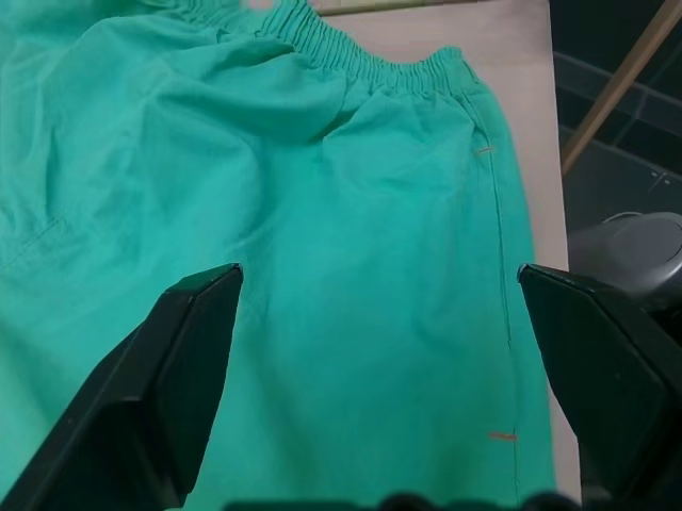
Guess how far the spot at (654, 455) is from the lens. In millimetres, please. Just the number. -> 61
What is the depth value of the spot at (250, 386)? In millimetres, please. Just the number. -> 144
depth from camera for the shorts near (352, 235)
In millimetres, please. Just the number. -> 178
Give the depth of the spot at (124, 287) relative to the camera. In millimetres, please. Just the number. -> 161
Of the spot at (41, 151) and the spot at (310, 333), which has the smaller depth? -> spot at (310, 333)
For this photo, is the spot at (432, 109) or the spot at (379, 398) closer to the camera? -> spot at (379, 398)
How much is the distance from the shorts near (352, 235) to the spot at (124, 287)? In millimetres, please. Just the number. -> 93
